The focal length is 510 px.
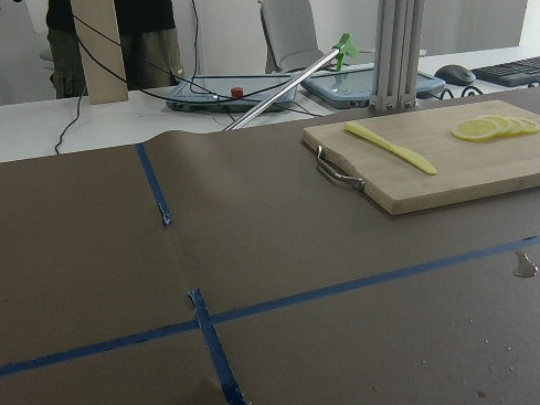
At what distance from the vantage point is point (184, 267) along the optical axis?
0.445m

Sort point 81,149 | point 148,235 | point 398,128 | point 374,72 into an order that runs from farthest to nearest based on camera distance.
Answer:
1. point 81,149
2. point 374,72
3. point 398,128
4. point 148,235

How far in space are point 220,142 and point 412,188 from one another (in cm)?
28.5

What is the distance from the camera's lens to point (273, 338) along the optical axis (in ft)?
1.205

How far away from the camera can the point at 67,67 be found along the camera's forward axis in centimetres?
151.9

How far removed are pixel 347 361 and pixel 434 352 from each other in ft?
0.199

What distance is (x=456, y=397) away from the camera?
0.317 metres

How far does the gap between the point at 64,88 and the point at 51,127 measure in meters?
0.518

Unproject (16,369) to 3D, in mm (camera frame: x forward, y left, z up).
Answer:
(345, 173, -114)

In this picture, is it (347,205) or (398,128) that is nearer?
(347,205)

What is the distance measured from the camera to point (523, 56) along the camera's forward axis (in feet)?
5.167

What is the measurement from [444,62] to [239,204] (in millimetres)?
1213

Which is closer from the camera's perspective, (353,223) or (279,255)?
(279,255)

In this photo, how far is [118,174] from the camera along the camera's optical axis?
62.0 cm

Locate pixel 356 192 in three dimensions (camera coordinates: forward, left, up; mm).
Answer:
(563, -94, 11)

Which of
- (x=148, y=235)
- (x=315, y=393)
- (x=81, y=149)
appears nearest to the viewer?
(x=315, y=393)

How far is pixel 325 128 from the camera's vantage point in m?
0.692

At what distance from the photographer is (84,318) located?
0.389m

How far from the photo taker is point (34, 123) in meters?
1.137

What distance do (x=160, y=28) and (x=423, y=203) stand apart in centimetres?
128.9

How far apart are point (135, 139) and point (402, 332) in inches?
30.93

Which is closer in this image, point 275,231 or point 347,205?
point 275,231

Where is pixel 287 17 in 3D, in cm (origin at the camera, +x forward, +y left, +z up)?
(214.3, -7.4, 77.6)
